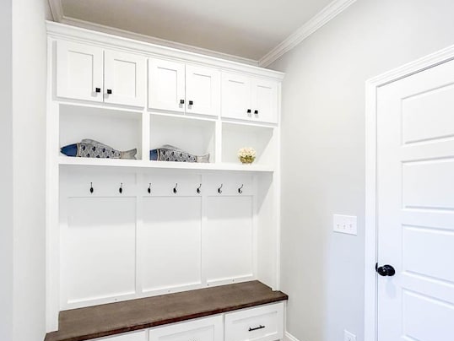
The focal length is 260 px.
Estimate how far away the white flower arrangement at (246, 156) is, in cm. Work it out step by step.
Edges: (238, 155), (256, 155)
Physical size ≈ 16.5 cm
Size in the image = 256 - 238 = 18 px
Depth = focal length * physical size / size in the image = 260 * 16.5 / 18 = 238.3 cm
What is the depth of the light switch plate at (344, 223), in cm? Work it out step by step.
Edges: (332, 224), (357, 224)
Physical size ≈ 17.2 cm
Size in the image = 357 - 332 = 25 px
Depth = focal length * physical size / size in the image = 260 * 17.2 / 25 = 178.9 cm
